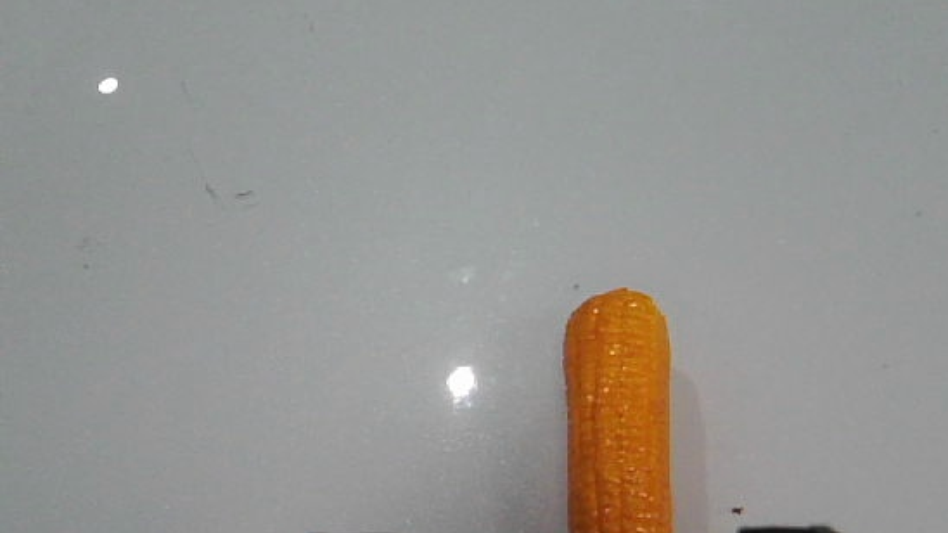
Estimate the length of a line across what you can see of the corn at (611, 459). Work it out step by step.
Real span: about 3.8 cm
Edge pixels: (567, 460), (667, 458)
Span in pixels = sqrt((667 - 567)^2 + (460 - 458)^2) = 100 px
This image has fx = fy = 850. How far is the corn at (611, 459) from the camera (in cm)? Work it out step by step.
Distance from the camera = focal length * real span / span in pixels = 850 * 3.8 / 100 = 32.3 cm
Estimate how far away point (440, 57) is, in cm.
50.8
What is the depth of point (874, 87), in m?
0.443
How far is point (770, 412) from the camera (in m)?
0.363
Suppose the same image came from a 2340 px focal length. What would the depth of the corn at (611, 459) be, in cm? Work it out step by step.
Distance from the camera = focal length * real span / span in pixels = 2340 * 3.8 / 100 = 88.9 cm
